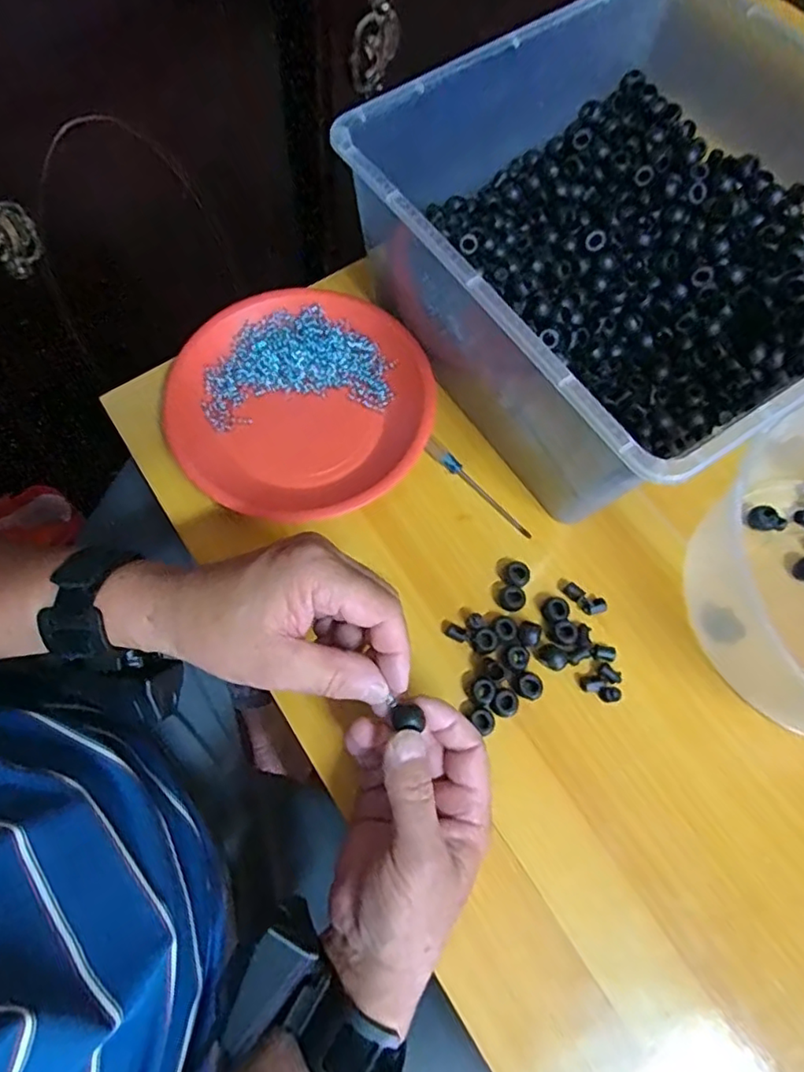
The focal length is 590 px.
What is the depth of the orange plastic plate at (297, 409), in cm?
46.2
